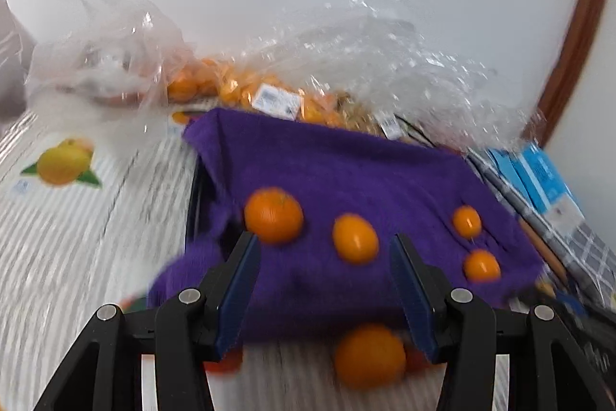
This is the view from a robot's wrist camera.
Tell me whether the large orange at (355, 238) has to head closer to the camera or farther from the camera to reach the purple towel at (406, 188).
farther

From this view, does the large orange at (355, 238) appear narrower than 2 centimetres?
No

